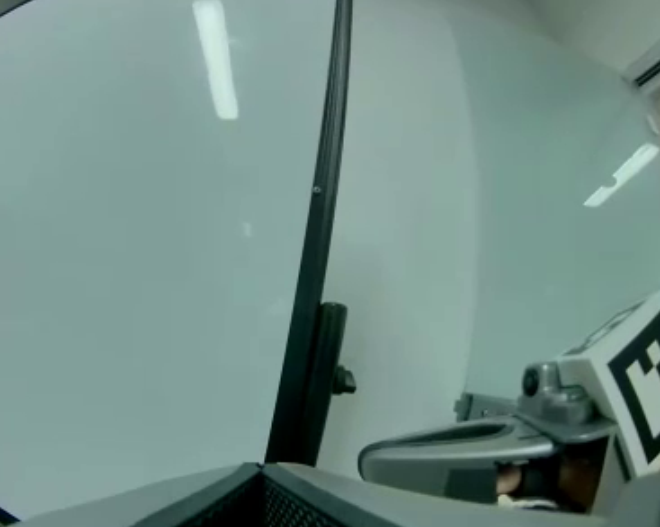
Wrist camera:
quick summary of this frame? A close, tilted view of large pale glossy panels with a dark vertical bar between them, light reflections, and grey gripper hardware with a black and white marker along the bottom and right.
I want to know how far the board at pixel (99, 240) is from the camera. Measure in mm. 270 mm
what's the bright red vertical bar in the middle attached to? it's black, not red
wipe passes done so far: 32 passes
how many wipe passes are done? 32 passes are done so far.
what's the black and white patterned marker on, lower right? The marker is on the white block-shaped piece at the right edge.
